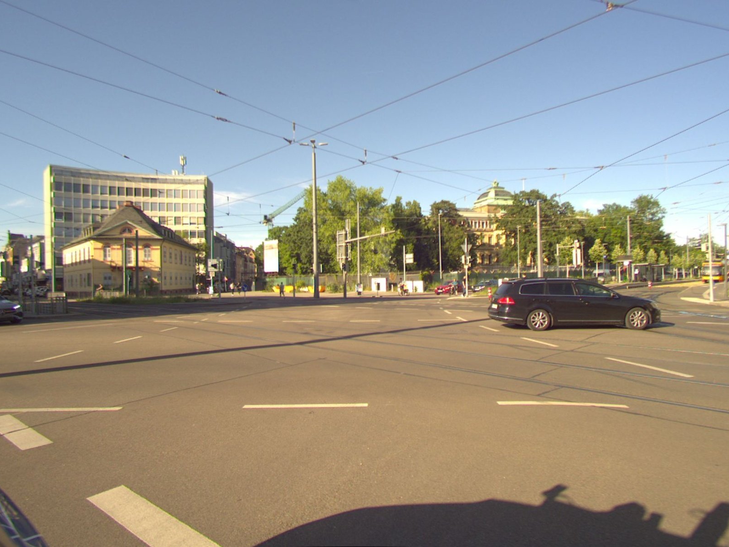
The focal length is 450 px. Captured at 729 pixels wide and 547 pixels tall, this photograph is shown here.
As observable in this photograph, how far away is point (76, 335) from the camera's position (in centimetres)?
1496

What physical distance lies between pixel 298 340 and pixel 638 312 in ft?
31.0

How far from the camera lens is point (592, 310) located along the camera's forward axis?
41.4 feet

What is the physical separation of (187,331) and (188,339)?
2.79 m

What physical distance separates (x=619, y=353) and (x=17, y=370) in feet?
36.8

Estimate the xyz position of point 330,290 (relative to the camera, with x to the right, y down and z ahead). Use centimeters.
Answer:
(-558, 258, 7304)

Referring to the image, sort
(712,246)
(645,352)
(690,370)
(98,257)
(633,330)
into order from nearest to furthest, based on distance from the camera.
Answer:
(690,370), (645,352), (633,330), (712,246), (98,257)

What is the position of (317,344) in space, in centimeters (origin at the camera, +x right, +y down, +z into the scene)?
(-116, 172, 1130)

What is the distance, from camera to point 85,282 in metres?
72.4

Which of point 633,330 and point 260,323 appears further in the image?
point 260,323

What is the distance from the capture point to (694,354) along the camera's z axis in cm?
858

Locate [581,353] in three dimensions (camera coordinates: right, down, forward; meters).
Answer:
(4.26, 1.51, 9.02)

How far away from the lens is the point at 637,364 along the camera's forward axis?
7590 millimetres

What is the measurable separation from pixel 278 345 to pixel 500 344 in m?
5.25

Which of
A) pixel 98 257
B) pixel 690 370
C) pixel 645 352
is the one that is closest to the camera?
pixel 690 370

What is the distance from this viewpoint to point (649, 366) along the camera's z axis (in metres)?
7.47

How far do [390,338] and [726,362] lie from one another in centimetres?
693

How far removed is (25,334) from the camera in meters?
15.8

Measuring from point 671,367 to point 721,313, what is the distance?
12.8 m

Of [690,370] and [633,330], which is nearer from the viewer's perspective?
[690,370]

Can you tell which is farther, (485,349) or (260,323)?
(260,323)

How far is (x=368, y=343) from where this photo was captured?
11367 millimetres

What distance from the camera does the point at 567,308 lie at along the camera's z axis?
499 inches
